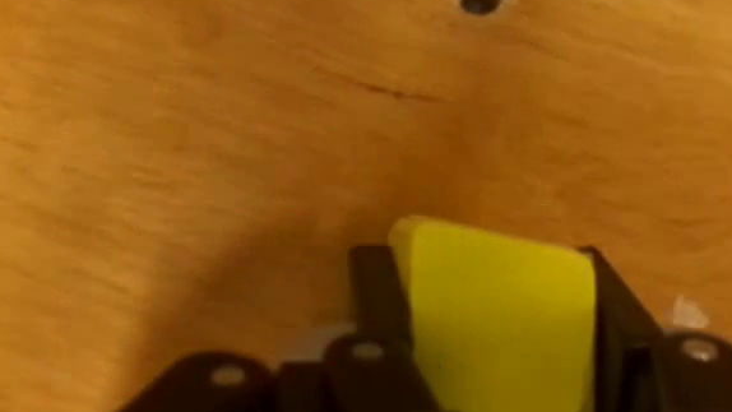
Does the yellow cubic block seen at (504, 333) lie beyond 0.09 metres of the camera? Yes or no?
yes
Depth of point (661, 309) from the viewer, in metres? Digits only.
0.189
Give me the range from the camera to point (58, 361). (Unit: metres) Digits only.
0.183
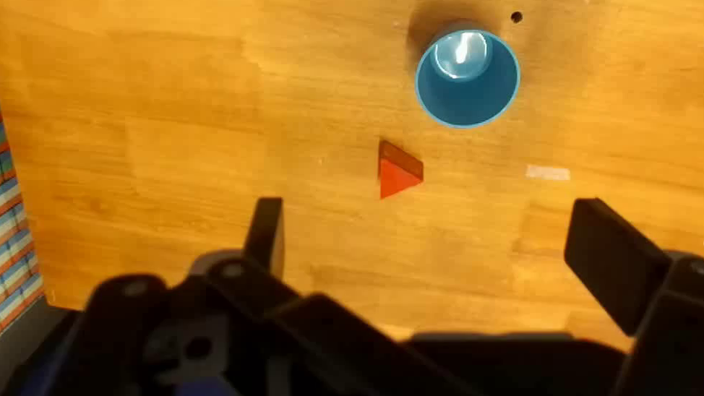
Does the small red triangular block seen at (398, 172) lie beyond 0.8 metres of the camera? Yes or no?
no
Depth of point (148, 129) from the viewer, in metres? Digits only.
0.570
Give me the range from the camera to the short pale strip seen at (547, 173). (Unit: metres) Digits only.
0.528
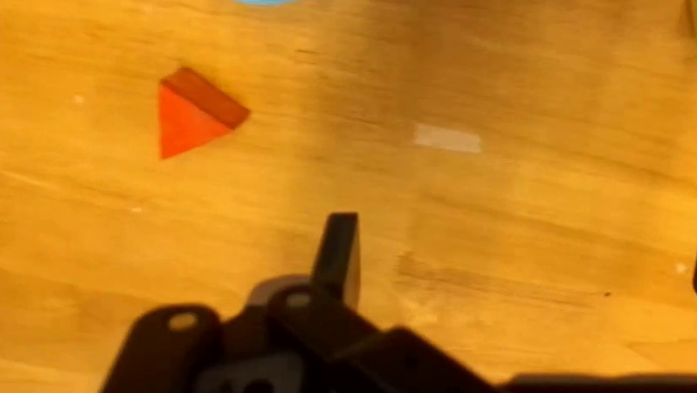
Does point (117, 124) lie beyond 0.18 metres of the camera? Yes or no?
yes
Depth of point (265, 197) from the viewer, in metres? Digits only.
0.423
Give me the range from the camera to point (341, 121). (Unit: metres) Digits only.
0.395
